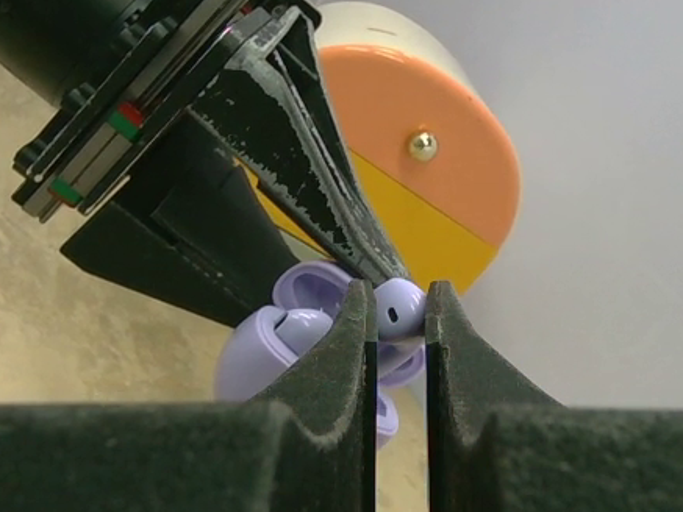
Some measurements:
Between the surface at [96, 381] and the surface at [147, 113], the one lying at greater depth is the surface at [96, 381].
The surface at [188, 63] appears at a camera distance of 14.4 centimeters.
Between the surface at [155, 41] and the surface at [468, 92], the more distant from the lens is the surface at [468, 92].
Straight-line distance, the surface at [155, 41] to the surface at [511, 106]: 49.4 centimeters.
